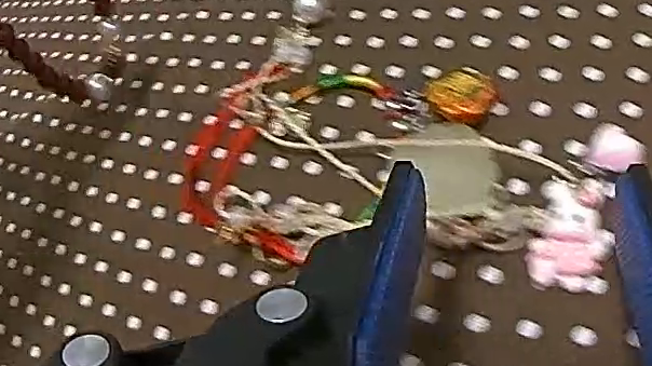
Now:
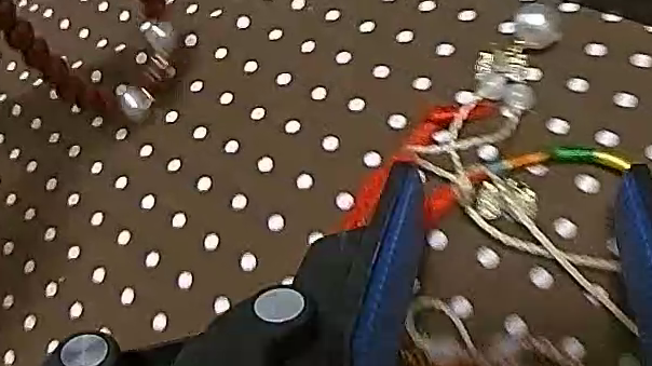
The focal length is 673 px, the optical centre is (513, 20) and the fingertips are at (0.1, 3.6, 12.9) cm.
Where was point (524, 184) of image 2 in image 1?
[303, 110]
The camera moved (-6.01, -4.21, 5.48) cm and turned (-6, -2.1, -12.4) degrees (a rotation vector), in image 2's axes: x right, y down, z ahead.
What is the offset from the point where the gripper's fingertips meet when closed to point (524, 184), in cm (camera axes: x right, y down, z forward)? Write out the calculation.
In image 1: (303, 110)
Lens distortion: small
Corrected for the turn = (303, 110) rotated by (6, 2.1, 12.4) degrees = (324, -5)
Disparity in x = 324 - 524 = -200 px
Pixels from centre = 324 - 513 = -189 px
Depth = (focal length · move right - pixels from centre · move ahead) / disparity = (673 · (-6.01) - (-189) · 5.48) / (-200) = (-4044.73 - (-1035.72)) / (-200) = -3009.01 / (-200) = 15.0 cm
Right of the camera = (x - centre x) · depth / focal length = (524 - 513) · 15.0 / 673 = 0.2 cm
Down from the camera = (y - centre y) · depth / focal length = (184 - 20) · 15.0 / 673 = 3.7 cm
From the fingertips = (right, down, depth) - fingertips = (0.2, 3.7, 15.0) - (0.1, 3.6, 12.9) = (0.1, 0.1, 2.1) cm
Between the fingers? no
